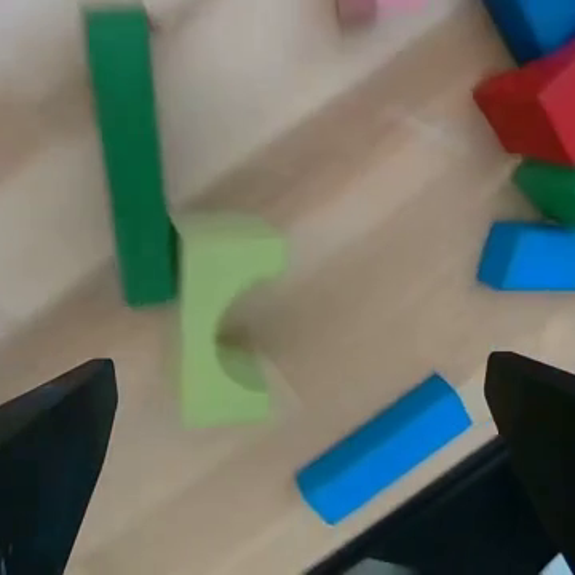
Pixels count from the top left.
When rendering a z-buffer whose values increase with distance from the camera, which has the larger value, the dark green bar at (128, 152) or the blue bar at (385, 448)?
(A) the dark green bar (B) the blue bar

(B)

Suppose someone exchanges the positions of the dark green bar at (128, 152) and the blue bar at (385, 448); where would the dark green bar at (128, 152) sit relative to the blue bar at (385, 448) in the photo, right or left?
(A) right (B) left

(A)

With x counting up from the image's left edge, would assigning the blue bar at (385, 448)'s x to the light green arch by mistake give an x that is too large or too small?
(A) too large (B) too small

(A)

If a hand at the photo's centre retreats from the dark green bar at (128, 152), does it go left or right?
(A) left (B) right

(B)

